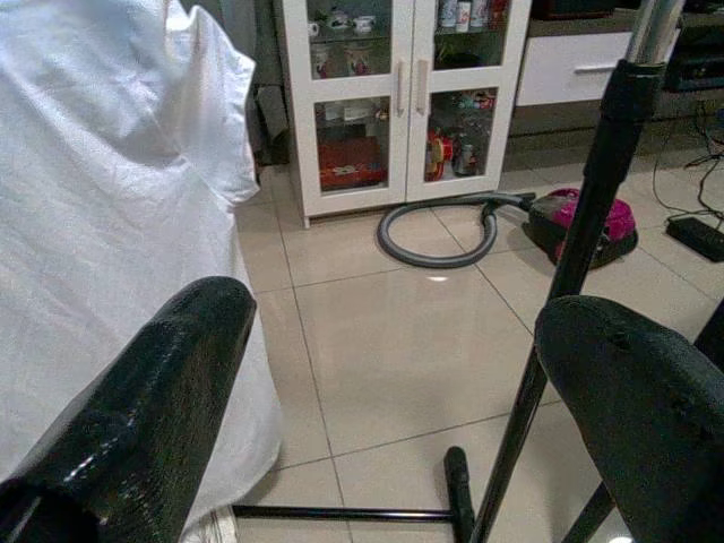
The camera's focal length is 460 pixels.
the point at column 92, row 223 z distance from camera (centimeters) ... 38.6
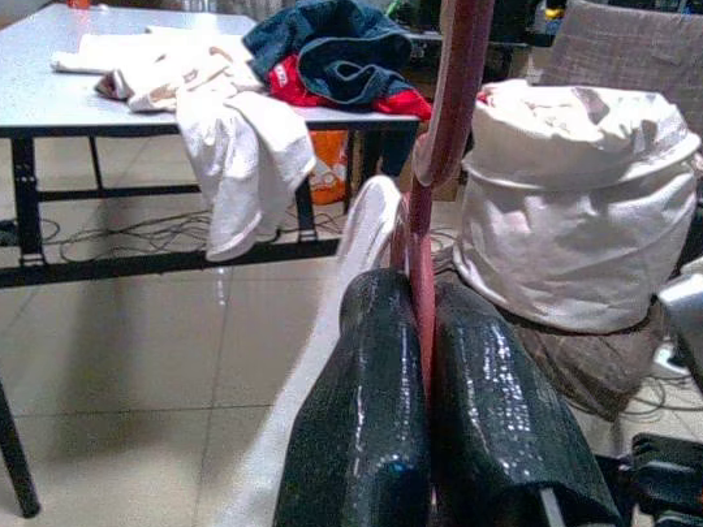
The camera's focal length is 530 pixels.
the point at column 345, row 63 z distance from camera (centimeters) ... 77.8
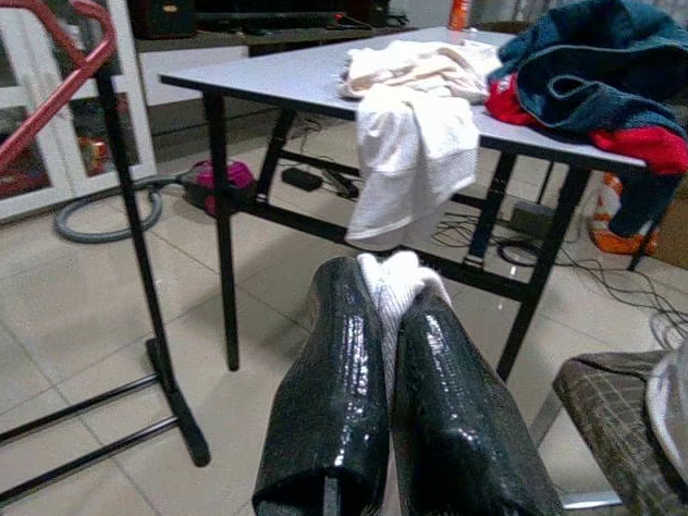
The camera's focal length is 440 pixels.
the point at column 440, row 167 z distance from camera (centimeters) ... 53.5
